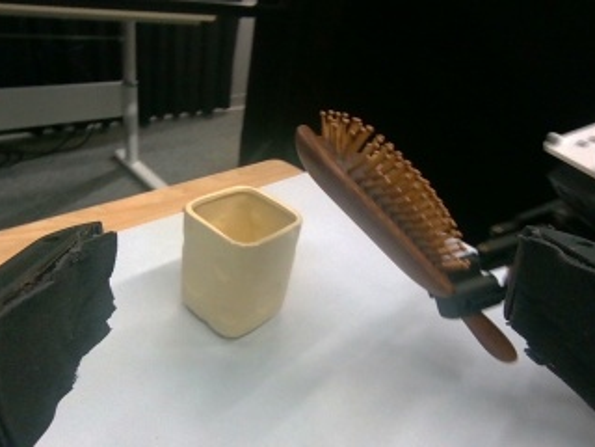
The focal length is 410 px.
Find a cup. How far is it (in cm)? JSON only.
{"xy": [244, 228], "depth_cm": 40.5}
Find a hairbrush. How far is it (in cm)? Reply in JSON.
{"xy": [369, 179], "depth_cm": 22.1}
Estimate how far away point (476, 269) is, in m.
0.268
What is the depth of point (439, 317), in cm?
43.6
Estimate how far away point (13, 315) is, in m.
0.062
